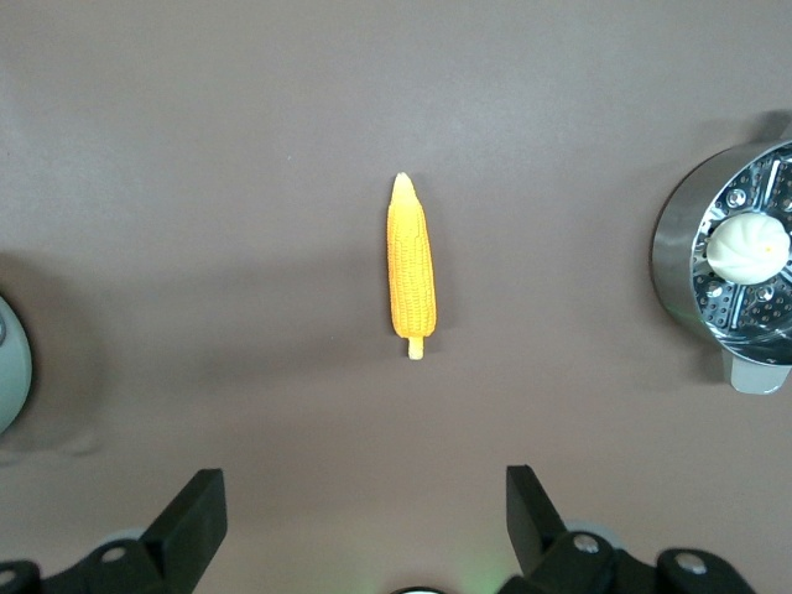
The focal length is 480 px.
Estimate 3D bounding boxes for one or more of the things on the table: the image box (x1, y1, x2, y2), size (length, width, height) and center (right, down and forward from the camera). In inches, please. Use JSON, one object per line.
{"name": "yellow toy corn", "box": [387, 173, 437, 360], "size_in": [8.0, 1.9, 1.7], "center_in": [0.6, -1.2, 21.0]}

